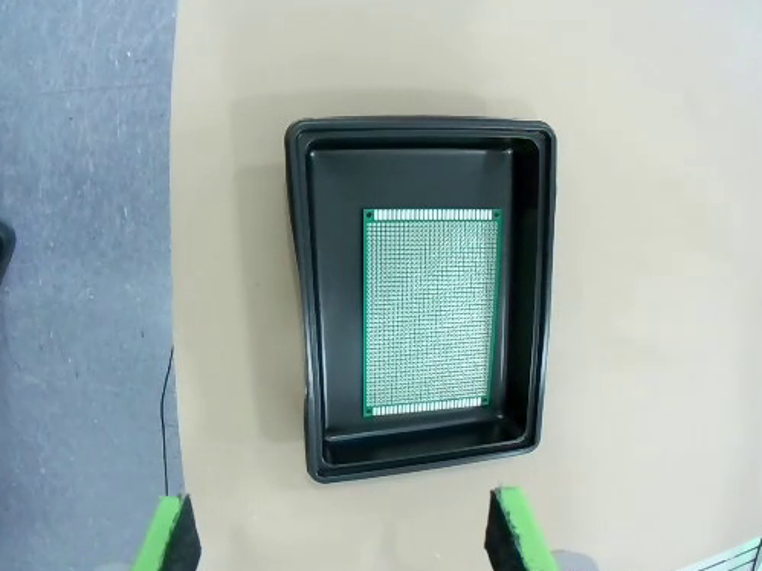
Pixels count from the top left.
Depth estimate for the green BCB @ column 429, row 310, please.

Roughly 30.7 cm.

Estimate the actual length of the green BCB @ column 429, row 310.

Probably 11.9 cm.

